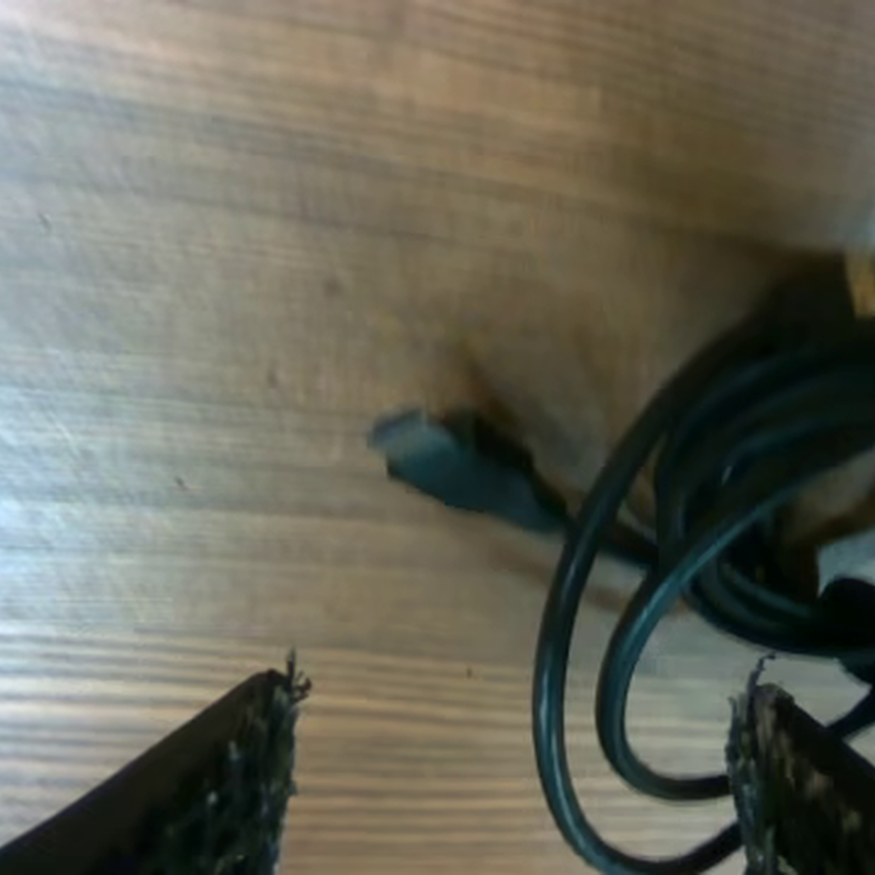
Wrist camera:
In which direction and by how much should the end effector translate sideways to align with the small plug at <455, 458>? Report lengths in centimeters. 1.3 to the left
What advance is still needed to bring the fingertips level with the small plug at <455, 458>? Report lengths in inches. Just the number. 2.9
